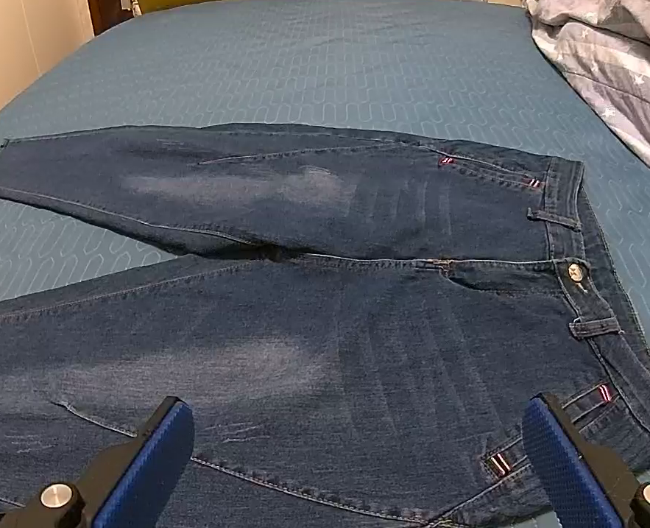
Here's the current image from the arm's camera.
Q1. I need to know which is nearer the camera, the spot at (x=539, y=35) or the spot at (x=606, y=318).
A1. The closer one is the spot at (x=606, y=318).

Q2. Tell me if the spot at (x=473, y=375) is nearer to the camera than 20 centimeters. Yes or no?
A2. no

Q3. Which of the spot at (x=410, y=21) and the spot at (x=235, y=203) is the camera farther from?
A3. That would be the spot at (x=410, y=21).

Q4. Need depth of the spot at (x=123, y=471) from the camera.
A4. 7.9 centimeters or so.

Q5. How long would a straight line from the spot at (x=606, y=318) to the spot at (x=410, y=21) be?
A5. My estimate is 110.3 centimeters.

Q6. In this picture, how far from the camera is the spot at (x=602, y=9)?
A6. It's about 67.1 centimeters away.

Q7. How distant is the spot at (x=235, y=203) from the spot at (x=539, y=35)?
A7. Roughly 102.8 centimeters.

